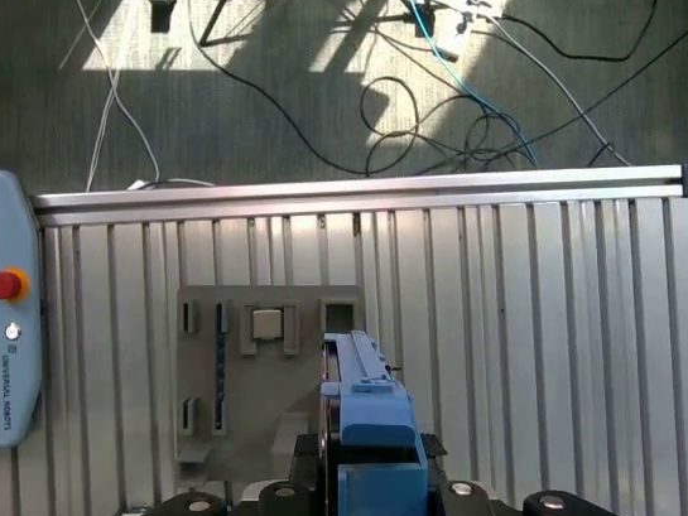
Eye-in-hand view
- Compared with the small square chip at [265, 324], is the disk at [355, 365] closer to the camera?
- Yep
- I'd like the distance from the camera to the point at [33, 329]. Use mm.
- 521 mm
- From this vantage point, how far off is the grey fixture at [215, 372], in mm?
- 545 mm
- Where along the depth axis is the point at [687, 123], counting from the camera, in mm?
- 1477 mm
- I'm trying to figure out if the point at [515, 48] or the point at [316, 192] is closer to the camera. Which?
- The point at [316, 192]
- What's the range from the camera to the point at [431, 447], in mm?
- 147 mm
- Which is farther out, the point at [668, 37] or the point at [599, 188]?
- The point at [668, 37]
